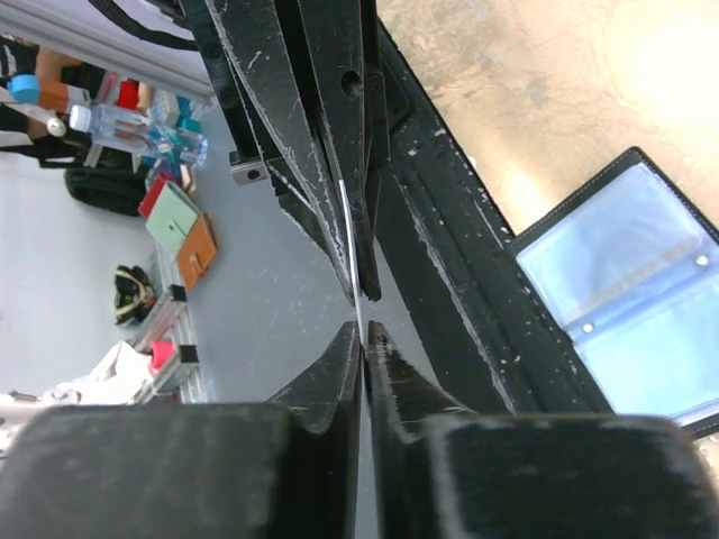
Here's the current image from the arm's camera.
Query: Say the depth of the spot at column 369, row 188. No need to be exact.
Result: It's roughly 0.20m from the lens.
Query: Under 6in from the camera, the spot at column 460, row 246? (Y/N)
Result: N
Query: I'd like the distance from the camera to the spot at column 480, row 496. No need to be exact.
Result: It's about 0.03m away.
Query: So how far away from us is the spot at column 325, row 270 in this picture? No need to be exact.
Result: It's 0.47m away.
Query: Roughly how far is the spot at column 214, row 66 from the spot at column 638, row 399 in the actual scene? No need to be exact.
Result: It comes to 0.28m.
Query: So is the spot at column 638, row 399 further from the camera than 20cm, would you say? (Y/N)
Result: Y
